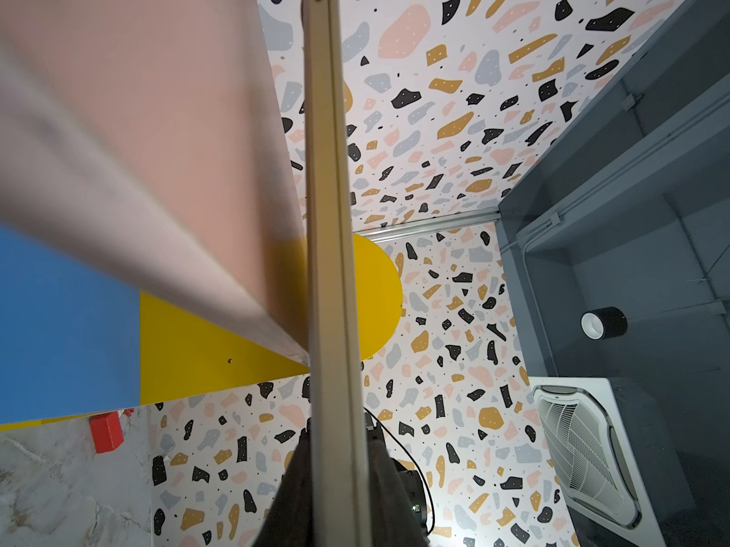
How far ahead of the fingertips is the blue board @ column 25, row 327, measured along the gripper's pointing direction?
16.5cm
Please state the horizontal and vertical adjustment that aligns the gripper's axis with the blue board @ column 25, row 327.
left 28.2cm, then down 6.6cm
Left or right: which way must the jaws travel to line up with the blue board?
left
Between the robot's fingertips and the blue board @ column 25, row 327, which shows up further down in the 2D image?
the robot's fingertips
